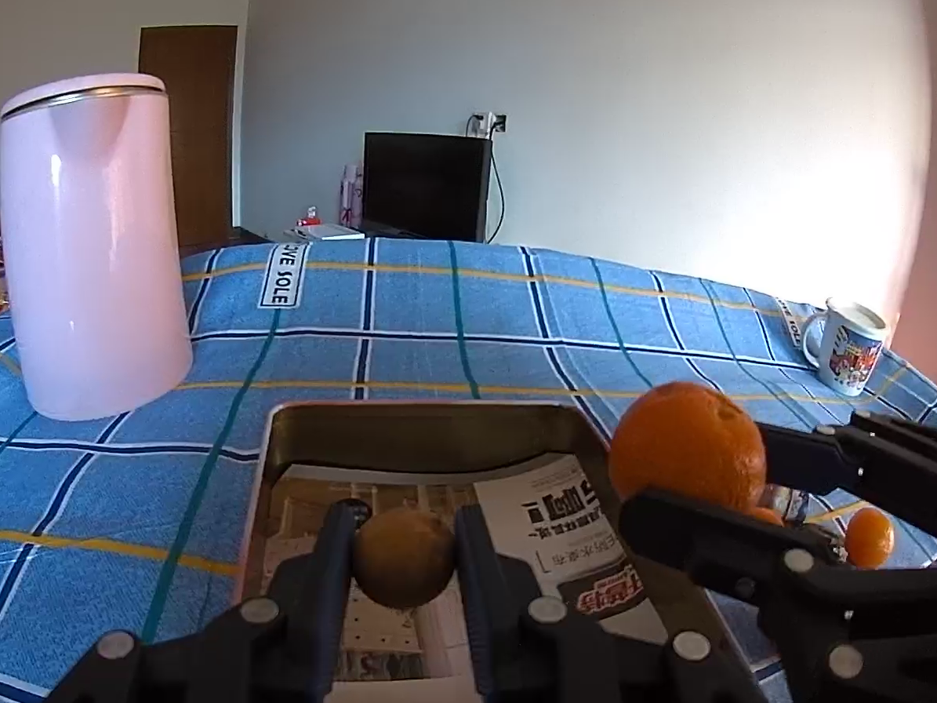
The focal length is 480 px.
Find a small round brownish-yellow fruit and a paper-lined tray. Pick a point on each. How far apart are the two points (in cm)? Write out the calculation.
Small round brownish-yellow fruit: at (403, 558), depth ≈ 10.5 cm
Paper-lined tray: at (292, 442), depth ≈ 22.6 cm
Gap in the image plane ≈ 5.6 cm
Depth gap = 22.6 - 10.5 = 12.1 cm
Total distance = sqrt(gap in the image plane^2 + depth gap^2) = sqrt(5.6^2 + 12.1^2) = 13.3 cm
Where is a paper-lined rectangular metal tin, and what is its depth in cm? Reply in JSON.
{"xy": [419, 419], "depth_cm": 22.6}
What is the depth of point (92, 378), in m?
0.260
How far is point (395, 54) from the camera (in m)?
1.892
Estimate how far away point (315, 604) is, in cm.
8.2
